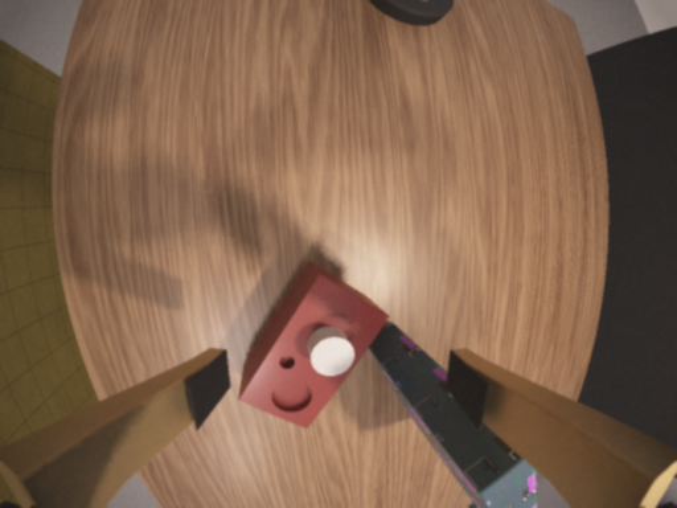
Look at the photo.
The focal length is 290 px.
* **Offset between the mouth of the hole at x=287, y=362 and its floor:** 0.007 m
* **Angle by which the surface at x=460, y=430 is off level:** 90 degrees
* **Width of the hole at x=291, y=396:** 0.027 m
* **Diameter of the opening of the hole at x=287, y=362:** 0.010 m
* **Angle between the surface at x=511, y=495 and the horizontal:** 0 degrees
